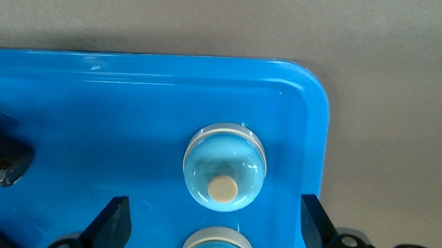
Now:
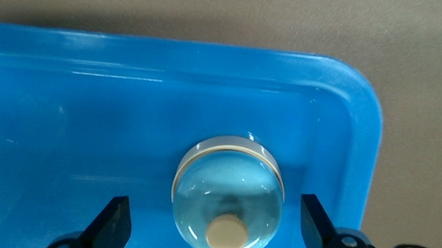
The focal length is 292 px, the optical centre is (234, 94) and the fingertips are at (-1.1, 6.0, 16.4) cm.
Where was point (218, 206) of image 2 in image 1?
[216, 170]
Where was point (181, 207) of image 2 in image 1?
[190, 173]
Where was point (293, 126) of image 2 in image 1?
[270, 113]
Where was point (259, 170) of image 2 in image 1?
[245, 145]
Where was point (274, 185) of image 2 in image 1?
[256, 155]
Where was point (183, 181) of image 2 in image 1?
[191, 155]
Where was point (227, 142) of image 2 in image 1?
[222, 127]
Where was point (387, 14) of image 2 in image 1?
[333, 27]
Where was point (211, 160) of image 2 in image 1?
[211, 139]
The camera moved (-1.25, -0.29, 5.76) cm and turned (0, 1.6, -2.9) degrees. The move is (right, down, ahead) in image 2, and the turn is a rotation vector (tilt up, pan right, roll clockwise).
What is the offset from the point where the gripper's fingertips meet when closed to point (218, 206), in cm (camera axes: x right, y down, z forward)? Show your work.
Match in image 1: (216, 170)
Lens distortion: small
Without the rotation = (216, 170) rotated by (0, -1.6, 2.9) degrees = (204, 169)
Parallax in y = 169 - 206 = -37 px
Pixels from centre = 169 - 94 = 75 px
Depth = (focal length · move down - pixels from centre · move ahead) / parallax = (292 · (-0.29) - 75 · 5.76) / (-37) = (-84.68 - 432) / (-37) = -516.68 / (-37) = 14.0 cm
Right of the camera = (x - centre x) · depth / focal length = (218 - 234) · 14.0 / 292 = -0.8 cm
Down from the camera = (y - centre y) · depth / focal length = (206 - 94) · 14.0 / 292 = 5.4 cm
Offset = (right, down, depth) - fingertips = (-0.8, 5.4, 14.0) - (-1.1, 6.0, 16.4) = (0.3, -0.6, -2.4) cm
Would the fingertips close on that exact spot? yes
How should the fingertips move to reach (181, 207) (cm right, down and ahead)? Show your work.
Match in image 1: (190, 173)
Lens distortion: small
Without the rotation = (190, 173) rotated by (0, -1.6, 2.9) degrees = (178, 171)
Parallax in y = 171 - 207 = -36 px
Pixels from centre = 171 - 94 = 77 px
Depth = (focal length · move down - pixels from centre · move ahead) / parallax = (292 · (-0.29) - 77 · 5.76) / (-36) = (-84.68 - 443.52) / (-36) = -528.2 / (-36) = 14.7 cm
Right of the camera = (x - centre x) · depth / focal length = (181 - 234) · 14.7 / 292 = -2.7 cm
Down from the camera = (y - centre y) · depth / focal length = (207 - 94) · 14.7 / 292 = 5.7 cm
Offset = (right, down, depth) - fingertips = (-2.7, 5.7, 14.7) - (-1.1, 6.0, 16.4) = (-1.6, -0.3, -1.7) cm
Would the fingertips close on that exact spot? yes
